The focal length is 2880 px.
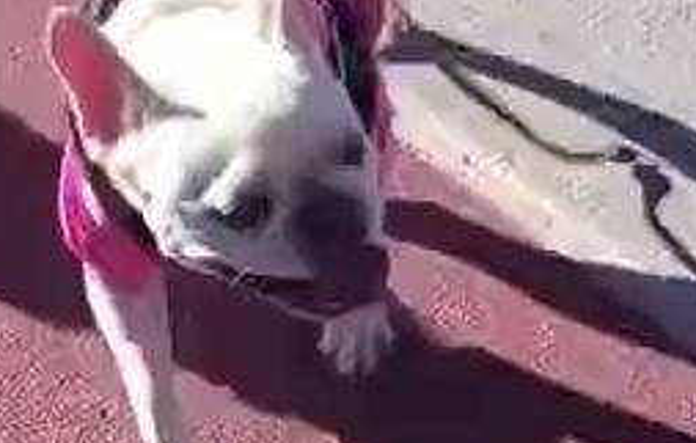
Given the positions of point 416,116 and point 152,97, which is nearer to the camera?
point 152,97

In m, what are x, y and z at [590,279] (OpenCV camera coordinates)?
(0.26, 0.06, 3.10)

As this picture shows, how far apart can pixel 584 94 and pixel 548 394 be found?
43cm

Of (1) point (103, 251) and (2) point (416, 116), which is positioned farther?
(2) point (416, 116)

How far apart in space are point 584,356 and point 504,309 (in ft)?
0.33

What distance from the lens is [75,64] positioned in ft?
7.86

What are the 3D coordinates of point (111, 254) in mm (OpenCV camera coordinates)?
(-218, 31, 2659)

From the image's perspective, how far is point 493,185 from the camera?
3.19 m

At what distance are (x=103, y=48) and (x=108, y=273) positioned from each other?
364mm

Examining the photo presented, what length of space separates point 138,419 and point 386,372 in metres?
0.29

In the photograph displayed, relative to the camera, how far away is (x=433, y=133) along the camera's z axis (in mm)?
3238

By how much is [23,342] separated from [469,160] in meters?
0.54

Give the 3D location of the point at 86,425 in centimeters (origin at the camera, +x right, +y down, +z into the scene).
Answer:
(-27, 21, 297)

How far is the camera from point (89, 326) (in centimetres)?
305

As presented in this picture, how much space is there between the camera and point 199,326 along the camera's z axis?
3.06m

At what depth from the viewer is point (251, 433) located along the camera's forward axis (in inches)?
117

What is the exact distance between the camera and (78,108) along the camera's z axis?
246 cm

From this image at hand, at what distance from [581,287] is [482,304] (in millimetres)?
108

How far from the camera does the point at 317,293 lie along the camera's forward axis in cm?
250

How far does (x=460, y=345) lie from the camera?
305cm
